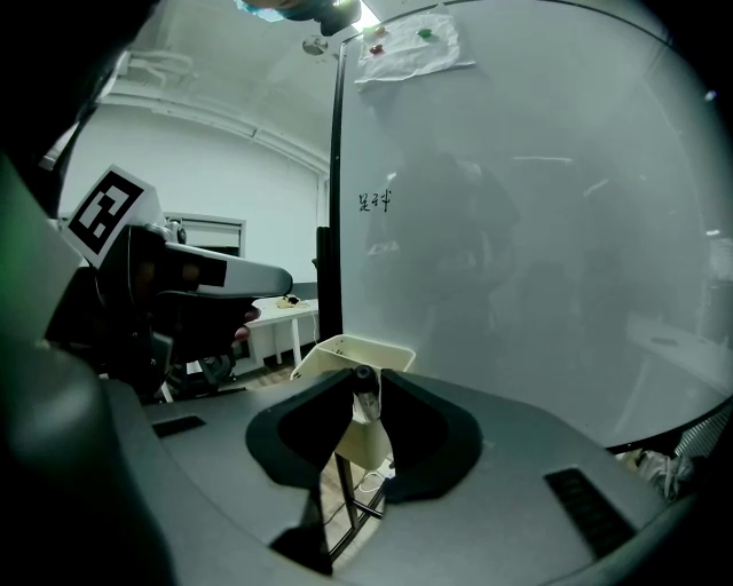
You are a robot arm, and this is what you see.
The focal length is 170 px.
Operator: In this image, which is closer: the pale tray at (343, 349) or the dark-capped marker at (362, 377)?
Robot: dark-capped marker
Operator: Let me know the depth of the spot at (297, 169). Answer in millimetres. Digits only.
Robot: 2084
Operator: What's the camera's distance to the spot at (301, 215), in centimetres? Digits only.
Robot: 223.8
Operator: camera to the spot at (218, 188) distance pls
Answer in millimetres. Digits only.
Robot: 1395
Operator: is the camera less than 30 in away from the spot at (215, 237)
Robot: no
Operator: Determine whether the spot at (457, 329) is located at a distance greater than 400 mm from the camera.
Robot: no
